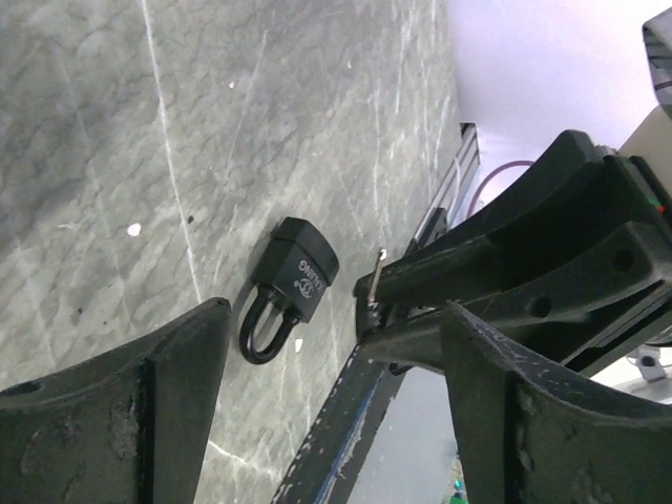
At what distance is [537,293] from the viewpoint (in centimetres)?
16.7

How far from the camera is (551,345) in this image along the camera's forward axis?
0.181 meters

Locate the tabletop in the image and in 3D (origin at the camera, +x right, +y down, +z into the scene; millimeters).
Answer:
(35,158), at (-112, -35, 171)

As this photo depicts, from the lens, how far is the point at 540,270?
20.1 cm

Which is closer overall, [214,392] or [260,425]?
[214,392]

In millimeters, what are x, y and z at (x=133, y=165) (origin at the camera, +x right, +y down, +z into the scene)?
(-91, -39, 206)

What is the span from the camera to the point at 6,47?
0.525ft

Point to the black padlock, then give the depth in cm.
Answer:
(295, 275), 27.9 cm

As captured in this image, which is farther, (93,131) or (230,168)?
(230,168)

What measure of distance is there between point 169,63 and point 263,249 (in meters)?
0.118

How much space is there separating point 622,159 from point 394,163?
0.941ft

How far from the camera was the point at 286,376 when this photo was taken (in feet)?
1.066

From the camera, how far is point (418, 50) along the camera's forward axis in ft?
1.540

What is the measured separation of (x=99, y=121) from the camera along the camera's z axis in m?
0.190

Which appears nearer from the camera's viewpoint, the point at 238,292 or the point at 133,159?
the point at 133,159

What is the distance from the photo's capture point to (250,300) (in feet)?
0.931

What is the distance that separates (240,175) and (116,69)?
87mm

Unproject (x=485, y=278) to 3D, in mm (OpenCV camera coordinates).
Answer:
(70, 13, 209)

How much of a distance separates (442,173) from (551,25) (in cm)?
22.3
